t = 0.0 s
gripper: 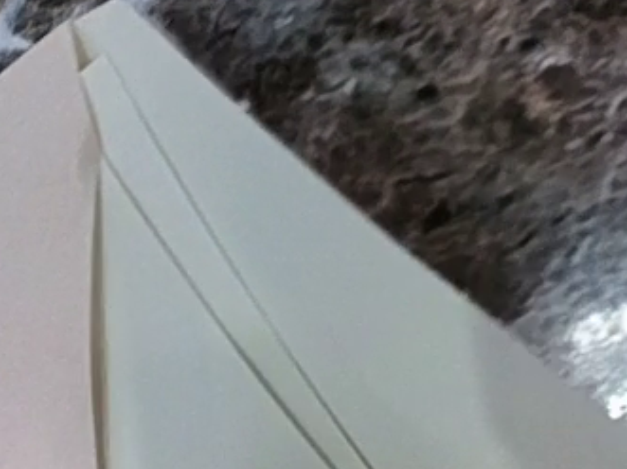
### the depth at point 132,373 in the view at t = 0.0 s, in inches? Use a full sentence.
The distance between the lens and point 132,373 in the view at t = 0.0 s is 3.7 inches.

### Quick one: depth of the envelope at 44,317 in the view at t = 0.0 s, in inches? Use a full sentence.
Looking through the camera, the envelope at 44,317 in the view at t = 0.0 s is about 3.7 inches away.

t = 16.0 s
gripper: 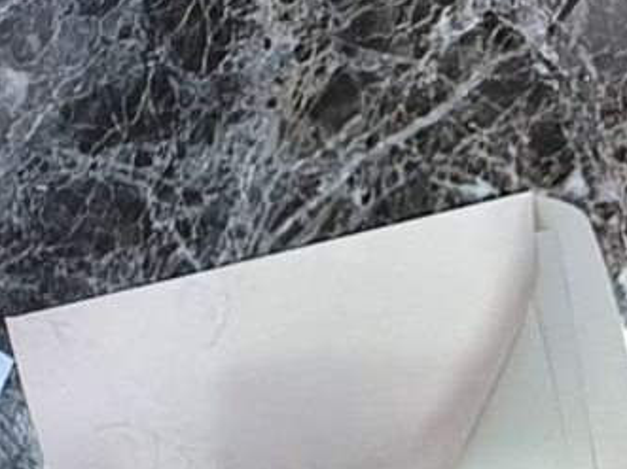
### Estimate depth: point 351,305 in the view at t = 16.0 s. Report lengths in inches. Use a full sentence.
Relative to the camera, point 351,305 in the view at t = 16.0 s sits at a depth of 4.9 inches.

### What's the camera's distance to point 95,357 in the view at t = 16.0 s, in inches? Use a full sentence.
Looking through the camera, point 95,357 in the view at t = 16.0 s is about 5.0 inches away.

